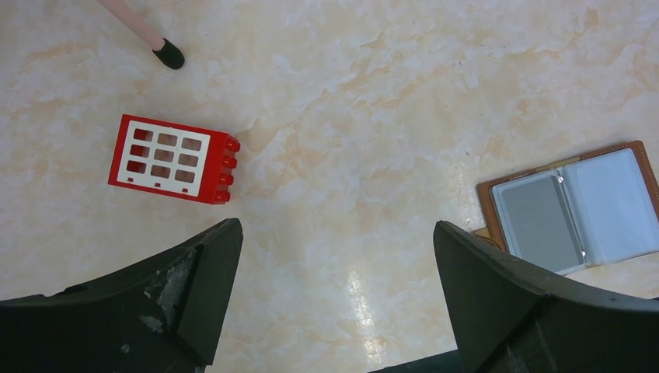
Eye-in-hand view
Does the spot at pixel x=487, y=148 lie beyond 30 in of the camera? No.
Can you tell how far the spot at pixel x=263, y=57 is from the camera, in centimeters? It's 32.9 cm away.
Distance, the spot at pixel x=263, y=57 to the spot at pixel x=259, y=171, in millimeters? I get 112 mm.
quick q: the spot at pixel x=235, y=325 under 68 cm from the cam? Yes.
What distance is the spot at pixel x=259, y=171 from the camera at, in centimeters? Its depth is about 32.3 cm.
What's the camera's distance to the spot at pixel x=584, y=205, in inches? The camera is 12.1 in from the spot at pixel x=584, y=205.
